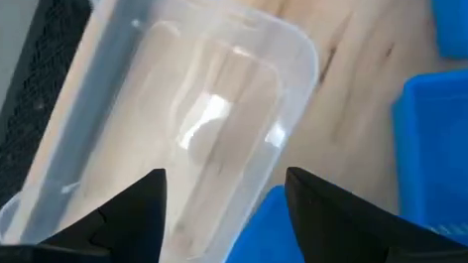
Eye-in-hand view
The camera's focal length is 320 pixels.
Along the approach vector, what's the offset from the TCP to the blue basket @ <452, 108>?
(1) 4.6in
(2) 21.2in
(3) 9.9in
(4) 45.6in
(1) 4.6in

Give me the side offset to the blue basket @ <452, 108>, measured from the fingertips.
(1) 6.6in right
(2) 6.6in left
(1) 6.6in right

